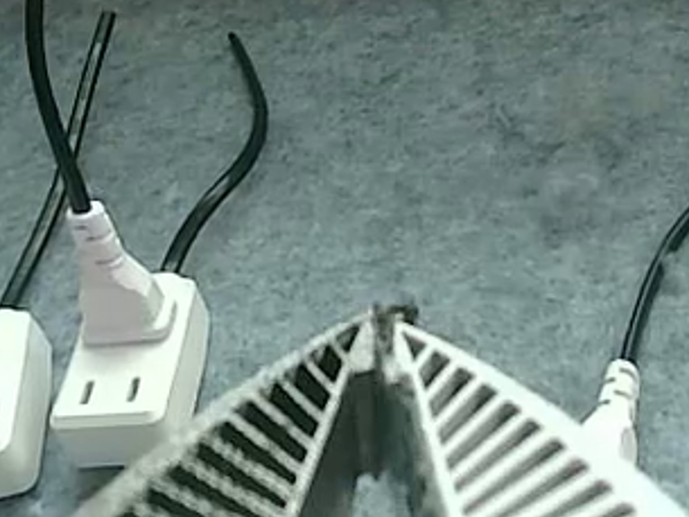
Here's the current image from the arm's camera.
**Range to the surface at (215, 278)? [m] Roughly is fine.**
0.30 metres

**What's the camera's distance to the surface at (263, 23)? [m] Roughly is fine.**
0.39 metres

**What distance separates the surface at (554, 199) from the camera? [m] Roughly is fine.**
0.29 metres

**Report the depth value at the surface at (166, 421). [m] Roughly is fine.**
0.25 metres

